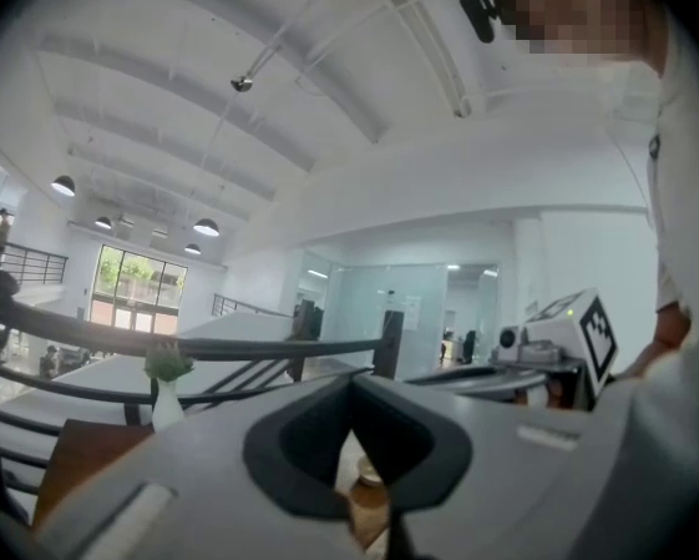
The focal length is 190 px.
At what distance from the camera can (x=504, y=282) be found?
2663 mm

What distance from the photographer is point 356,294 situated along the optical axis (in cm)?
457.2

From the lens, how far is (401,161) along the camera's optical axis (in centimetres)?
202.0

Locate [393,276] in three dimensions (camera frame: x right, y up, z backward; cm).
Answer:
(95.4, 8.3, -405.1)

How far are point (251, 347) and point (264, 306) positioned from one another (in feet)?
11.367

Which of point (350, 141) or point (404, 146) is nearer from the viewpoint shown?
point (404, 146)

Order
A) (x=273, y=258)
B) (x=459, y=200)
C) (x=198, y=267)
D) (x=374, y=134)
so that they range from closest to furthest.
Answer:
(x=459, y=200) → (x=374, y=134) → (x=273, y=258) → (x=198, y=267)

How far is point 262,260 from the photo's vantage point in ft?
14.341

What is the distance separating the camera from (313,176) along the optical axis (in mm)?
3253

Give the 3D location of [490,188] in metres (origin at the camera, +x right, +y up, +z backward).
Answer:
(1.230, 0.798, -1.335)

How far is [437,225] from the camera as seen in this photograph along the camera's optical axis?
1780 millimetres

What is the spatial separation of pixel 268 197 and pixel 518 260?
207.51 inches

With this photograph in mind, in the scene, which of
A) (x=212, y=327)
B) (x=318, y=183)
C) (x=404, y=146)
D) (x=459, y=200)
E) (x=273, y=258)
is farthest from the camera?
(x=273, y=258)

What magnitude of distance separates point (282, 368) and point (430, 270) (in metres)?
3.158

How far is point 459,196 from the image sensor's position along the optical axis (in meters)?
1.508

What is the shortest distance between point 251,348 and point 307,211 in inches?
108.19

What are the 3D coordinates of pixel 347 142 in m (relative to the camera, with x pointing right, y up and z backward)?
(-0.032, 2.251, -2.694)

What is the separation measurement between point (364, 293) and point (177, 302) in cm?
667.3

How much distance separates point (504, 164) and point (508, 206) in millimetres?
472

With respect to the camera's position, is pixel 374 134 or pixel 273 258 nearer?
pixel 374 134

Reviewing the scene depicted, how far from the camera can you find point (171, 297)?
520.1 cm

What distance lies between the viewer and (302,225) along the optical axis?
3.019 metres
